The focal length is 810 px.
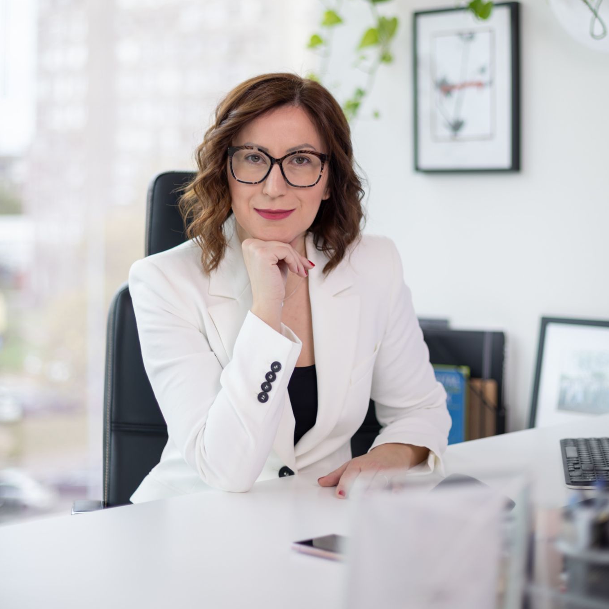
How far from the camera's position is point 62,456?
9.23 feet

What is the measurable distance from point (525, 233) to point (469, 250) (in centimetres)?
19

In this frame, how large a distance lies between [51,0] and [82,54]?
19 centimetres

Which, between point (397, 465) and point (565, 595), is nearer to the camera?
point (565, 595)

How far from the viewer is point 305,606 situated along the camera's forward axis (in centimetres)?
82

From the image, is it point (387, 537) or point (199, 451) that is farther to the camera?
point (199, 451)

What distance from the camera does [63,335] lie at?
2.77m

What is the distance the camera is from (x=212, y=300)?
1.52m

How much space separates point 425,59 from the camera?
2.58 m

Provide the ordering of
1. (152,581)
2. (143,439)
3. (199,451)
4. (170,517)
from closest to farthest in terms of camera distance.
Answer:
(152,581) → (170,517) → (199,451) → (143,439)

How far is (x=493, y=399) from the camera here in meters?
2.45

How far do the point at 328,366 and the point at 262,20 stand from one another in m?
1.87

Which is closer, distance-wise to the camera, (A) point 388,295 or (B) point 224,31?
(A) point 388,295

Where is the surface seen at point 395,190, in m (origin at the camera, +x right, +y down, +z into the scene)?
(0.31, -0.38, 2.72)

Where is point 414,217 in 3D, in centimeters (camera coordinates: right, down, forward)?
(37, -29, 269)

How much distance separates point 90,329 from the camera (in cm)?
280

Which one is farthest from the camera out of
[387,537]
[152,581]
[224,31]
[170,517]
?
[224,31]

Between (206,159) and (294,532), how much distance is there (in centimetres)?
80

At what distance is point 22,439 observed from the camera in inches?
107

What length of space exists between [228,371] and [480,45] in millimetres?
1586

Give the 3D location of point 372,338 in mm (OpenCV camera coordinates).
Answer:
(137, 69, 1629)

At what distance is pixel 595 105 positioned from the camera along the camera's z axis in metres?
2.36

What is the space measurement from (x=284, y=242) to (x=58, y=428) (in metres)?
1.52
